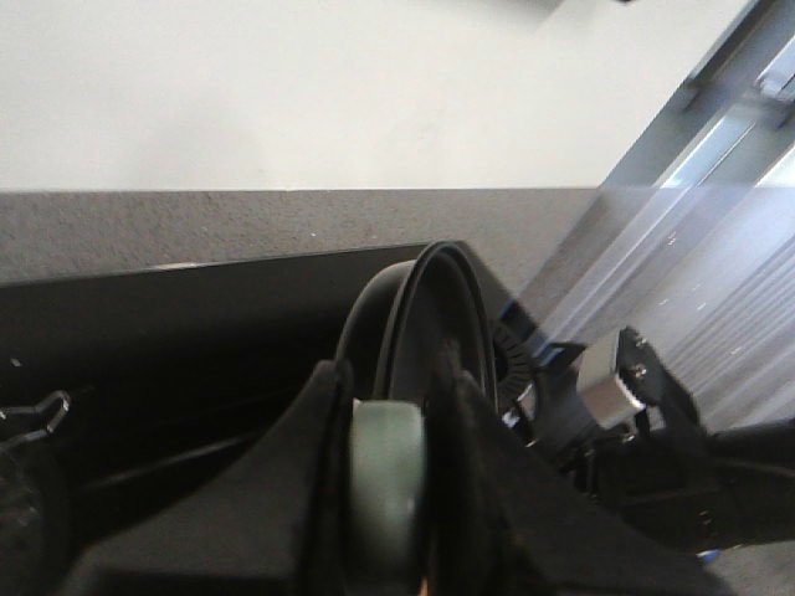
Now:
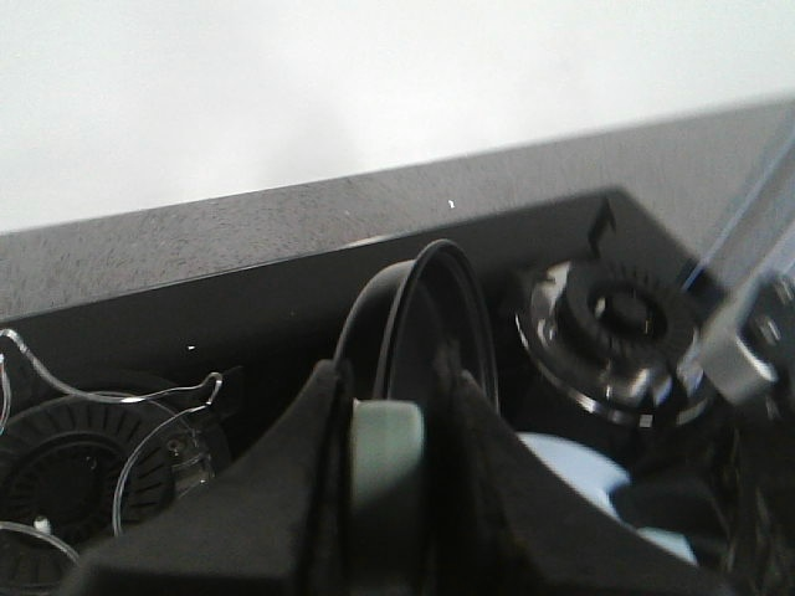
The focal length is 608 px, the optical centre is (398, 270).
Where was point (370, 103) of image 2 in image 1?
[246, 121]
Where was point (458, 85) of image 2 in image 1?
[334, 120]
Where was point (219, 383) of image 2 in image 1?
[66, 405]
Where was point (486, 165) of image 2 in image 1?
[346, 202]
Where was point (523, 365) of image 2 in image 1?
hidden
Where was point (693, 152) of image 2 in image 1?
[521, 218]
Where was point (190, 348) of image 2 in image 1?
[15, 363]
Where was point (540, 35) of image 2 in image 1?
[414, 90]
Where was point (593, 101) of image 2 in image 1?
[446, 159]
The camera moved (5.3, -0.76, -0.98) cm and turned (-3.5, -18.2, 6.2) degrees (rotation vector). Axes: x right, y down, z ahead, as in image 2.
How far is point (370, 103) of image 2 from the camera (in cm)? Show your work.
Same point in image 1: (246, 121)
Lens distortion: small
Corrected for the turn = (246, 121) rotated by (3.5, 18.2, -6.2) degrees = (424, 93)
Parallax in x = 424 - 370 = 54 px
Pixels from centre = 424 - 398 = 26 px
Depth = (focal length * move right - pixels from centre * move ahead) / parallax = (608 * 5.3 - 26 * (-0.98)) / 54 = (3222.4 - (-25.48)) / 54 = 3247.88 / 54 = 60.1 cm
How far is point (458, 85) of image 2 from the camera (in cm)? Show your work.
Same point in image 1: (334, 120)
Lens distortion: small
Corrected for the turn = (334, 120) rotated by (3.5, 18.2, -6.2) degrees = (511, 75)
Parallax in x = 511 - 458 = 53 px
Pixels from centre = 511 - 398 = 113 px
Depth = (focal length * move right - pixels from centre * move ahead) / parallax = (608 * 5.3 - 113 * (-0.98)) / 53 = (3222.4 - (-110.74)) / 53 = 3333.14 / 53 = 62.9 cm
